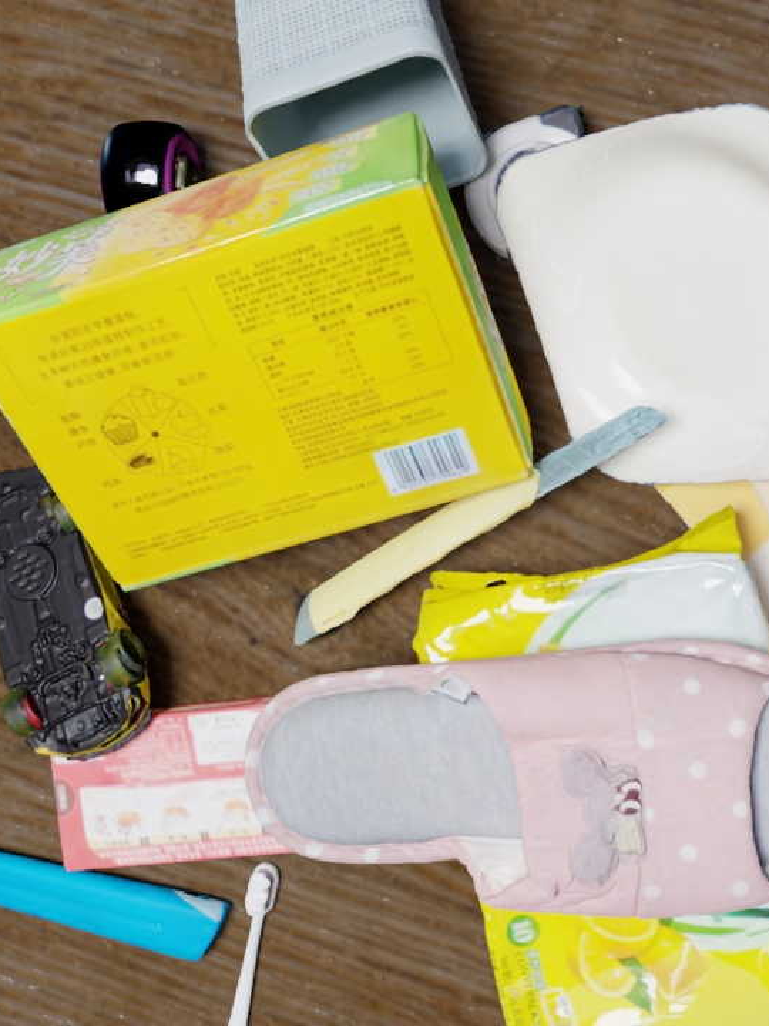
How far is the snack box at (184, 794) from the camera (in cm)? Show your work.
Edges: (63, 864), (266, 700)
True span: about 13.2 cm
Apparent span = sqrt((266 - 63)^2 + (864 - 700)^2) = 261 px
Focal length: about 1310 px
Distance from the camera = focal length * true span / apparent span = 1310 * 13.2 / 261 = 66.3 cm
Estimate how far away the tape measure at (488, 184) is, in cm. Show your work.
Edges: (574, 105), (488, 246)
True span: about 7.8 cm
Apparent span = sqrt((574 - 488)^2 + (246 - 105)^2) = 165 px
Distance from the camera = focal length * true span / apparent span = 1310 * 7.8 / 165 = 61.9 cm
